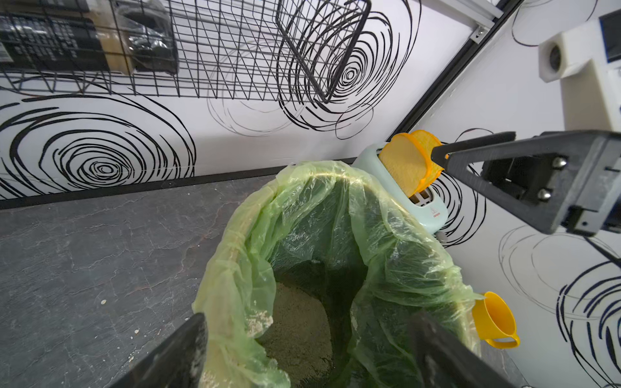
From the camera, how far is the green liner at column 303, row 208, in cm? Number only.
23.8
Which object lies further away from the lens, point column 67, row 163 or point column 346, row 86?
point column 346, row 86
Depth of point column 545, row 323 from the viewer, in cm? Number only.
51.1
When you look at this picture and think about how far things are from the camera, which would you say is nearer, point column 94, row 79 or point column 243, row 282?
point column 243, row 282
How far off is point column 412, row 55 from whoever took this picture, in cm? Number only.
50.0
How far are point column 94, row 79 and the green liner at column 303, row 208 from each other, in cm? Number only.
33.2
